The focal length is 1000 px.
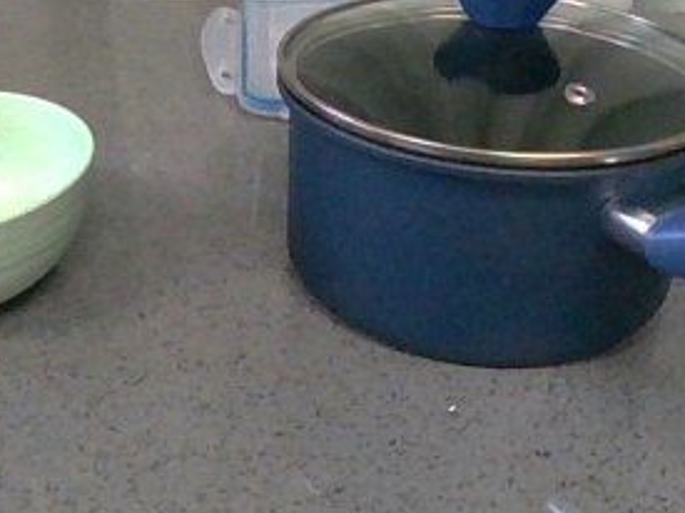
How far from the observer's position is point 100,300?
0.397m

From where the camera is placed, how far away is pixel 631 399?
363mm

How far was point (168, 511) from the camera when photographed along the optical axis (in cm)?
30.1

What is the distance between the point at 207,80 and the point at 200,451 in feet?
1.081

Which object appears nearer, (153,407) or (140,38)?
(153,407)

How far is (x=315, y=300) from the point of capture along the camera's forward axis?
1.329 feet

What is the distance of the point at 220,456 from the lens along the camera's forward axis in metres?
0.323

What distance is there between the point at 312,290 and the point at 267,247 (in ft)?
0.154

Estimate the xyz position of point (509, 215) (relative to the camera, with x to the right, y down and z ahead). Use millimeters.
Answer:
(54, -14, 333)

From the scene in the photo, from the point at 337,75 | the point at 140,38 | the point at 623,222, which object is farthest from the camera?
the point at 140,38

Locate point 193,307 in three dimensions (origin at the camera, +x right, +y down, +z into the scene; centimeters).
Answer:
(-6.0, 2.0, 39.5)

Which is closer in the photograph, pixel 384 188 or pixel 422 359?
pixel 384 188

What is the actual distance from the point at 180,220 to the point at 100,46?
0.245 metres

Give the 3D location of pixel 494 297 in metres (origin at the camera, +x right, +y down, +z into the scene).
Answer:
(0.052, 0.014, 0.353)

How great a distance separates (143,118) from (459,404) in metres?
0.283

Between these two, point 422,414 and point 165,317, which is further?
point 165,317

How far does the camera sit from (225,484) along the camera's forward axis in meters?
0.312

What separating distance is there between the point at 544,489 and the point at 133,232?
217 millimetres

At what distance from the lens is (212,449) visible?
32.6cm

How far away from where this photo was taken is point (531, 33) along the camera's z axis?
0.379 m

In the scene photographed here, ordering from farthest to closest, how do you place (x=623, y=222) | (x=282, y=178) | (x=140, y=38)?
(x=140, y=38) → (x=282, y=178) → (x=623, y=222)

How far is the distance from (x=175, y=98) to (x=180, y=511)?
33.0cm

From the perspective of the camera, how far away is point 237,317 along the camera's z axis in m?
0.392
